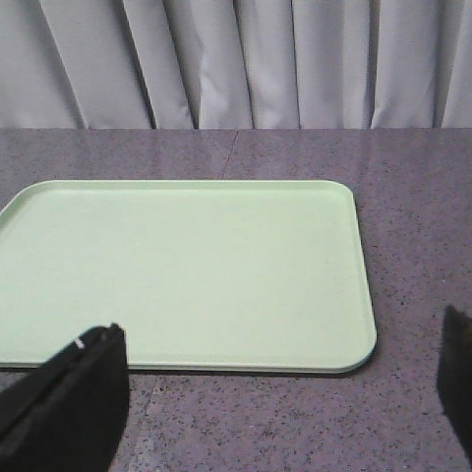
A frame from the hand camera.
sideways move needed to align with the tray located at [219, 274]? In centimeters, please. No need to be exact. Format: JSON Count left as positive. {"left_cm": 5}
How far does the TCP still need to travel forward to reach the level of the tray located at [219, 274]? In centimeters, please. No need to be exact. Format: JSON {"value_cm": 30}
